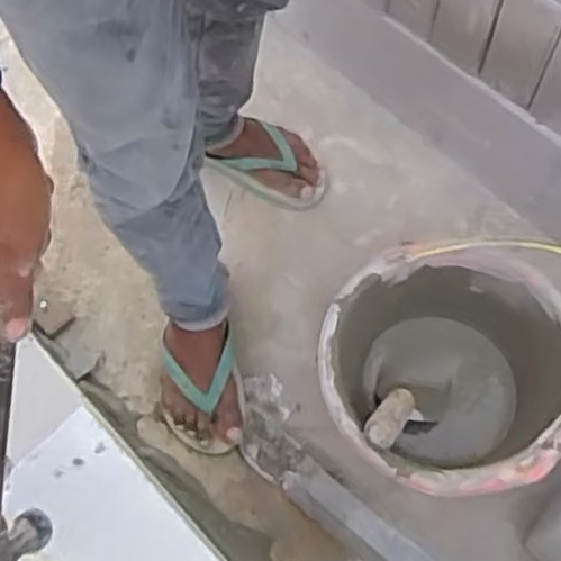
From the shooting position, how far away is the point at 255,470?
3.543 feet

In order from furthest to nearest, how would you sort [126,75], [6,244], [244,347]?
[244,347] → [126,75] → [6,244]

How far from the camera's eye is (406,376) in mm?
1101

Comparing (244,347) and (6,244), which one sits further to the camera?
(244,347)

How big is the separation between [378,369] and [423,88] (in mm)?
401

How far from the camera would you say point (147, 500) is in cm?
69.7

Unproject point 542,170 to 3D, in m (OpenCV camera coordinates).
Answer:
(0.347, -0.150, 1.127)

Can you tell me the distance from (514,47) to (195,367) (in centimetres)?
56.2

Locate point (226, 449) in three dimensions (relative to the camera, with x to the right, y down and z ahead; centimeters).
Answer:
(-7.1, 21.0, 108.9)

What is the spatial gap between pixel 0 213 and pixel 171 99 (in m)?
0.25

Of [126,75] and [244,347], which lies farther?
[244,347]

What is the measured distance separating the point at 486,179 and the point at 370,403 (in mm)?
391

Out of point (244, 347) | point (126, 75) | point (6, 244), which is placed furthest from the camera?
point (244, 347)

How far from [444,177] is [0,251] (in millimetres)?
898

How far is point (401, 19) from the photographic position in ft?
3.69

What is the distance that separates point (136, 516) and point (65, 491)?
6.2 centimetres

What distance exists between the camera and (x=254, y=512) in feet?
3.50

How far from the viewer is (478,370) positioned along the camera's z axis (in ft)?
3.60

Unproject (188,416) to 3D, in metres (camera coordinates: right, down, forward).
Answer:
(-0.118, 0.167, 1.069)

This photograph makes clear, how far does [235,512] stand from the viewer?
3.507 feet

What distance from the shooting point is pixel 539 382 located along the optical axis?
1.02m

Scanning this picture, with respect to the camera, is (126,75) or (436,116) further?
(436,116)

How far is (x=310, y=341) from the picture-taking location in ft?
3.76
